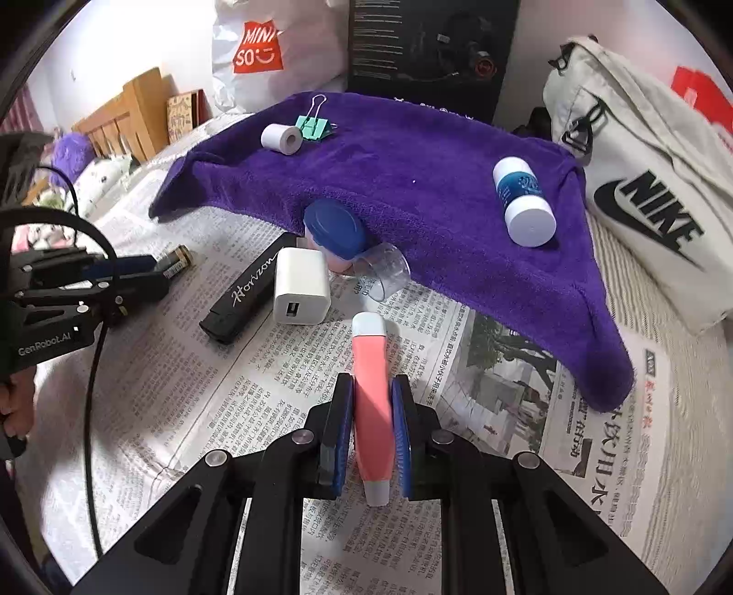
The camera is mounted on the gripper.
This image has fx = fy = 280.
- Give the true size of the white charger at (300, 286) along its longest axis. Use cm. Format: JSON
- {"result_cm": 3.8}
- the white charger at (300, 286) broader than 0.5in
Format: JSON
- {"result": true}
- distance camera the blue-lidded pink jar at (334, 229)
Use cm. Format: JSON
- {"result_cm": 13.4}
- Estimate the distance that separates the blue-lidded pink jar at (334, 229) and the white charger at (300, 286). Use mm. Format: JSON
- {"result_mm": 34}
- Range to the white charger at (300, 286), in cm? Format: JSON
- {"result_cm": 12.2}
